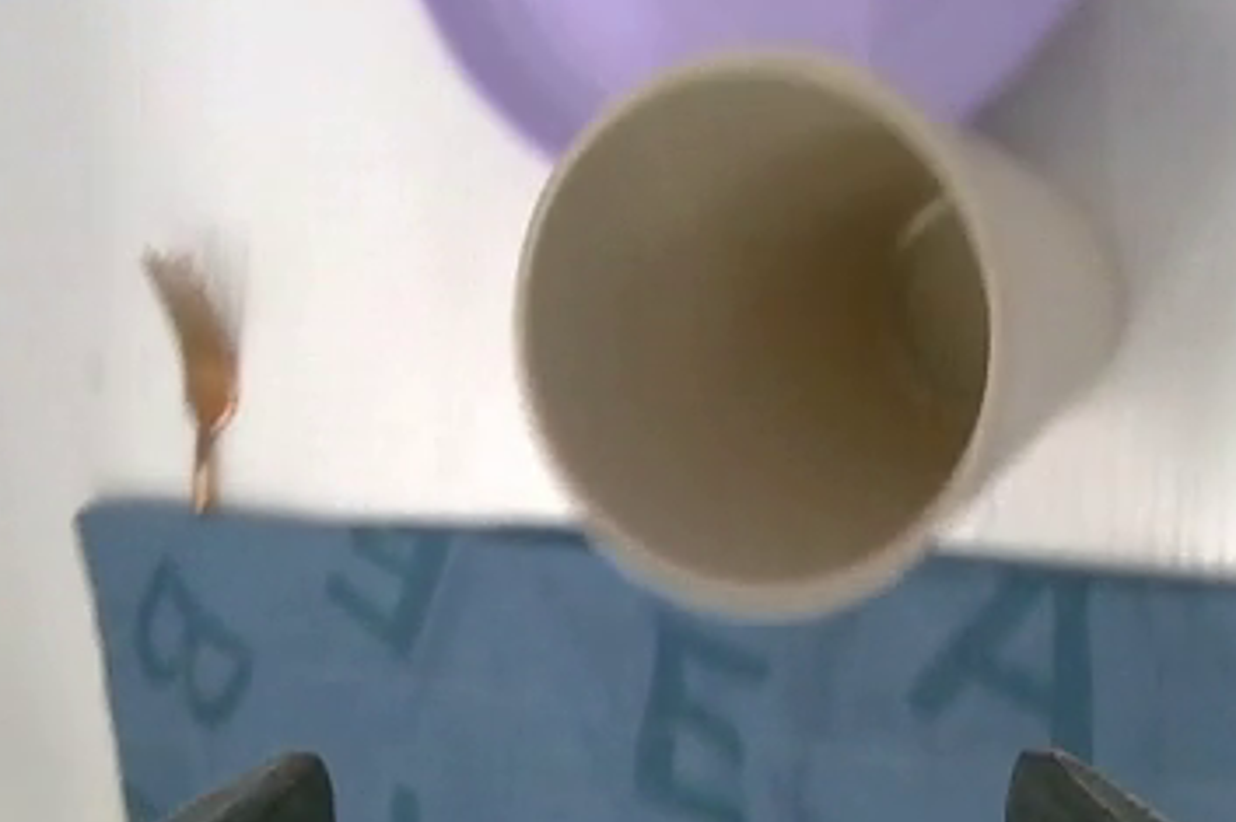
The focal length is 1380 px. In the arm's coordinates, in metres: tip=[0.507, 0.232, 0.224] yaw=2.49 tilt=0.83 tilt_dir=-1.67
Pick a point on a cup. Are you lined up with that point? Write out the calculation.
Cup: at (807, 309)
Where the gripper would land if lowered straight down: (1101, 530)
Gap right in the image: about -0.056 m
Gap up in the image: about 0.049 m
Image right, in the arm's axes = (cos(yaw), sin(yaw)) = (cos(2.49), sin(2.49)) = (-0.795, 0.606)
Image up, in the arm's axes = (-sin(yaw), cos(yaw)) = (-0.606, -0.795)
Move = gap right * image right + gap up * image up = -0.056 * (-0.795, 0.606) + 0.049 * (-0.606, -0.795) = (0.015, -0.073) m
New position = tip + move = (0.507, 0.232) + (0.015, -0.073) = (0.522, 0.159) m
Length of the move = sqrt(0.015^2 + (-0.073)^2) = 0.075 m
Lined up (within 0.02 m)? 0.075 >= 0.02, so no
